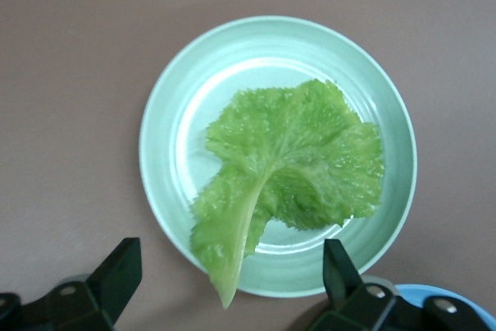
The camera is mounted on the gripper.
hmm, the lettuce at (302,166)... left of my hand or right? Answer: Right.
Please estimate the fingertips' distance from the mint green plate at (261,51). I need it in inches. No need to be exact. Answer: 6 inches.
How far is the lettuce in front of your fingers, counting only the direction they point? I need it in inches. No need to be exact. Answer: 3 inches.
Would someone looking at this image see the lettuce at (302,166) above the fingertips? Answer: Yes.
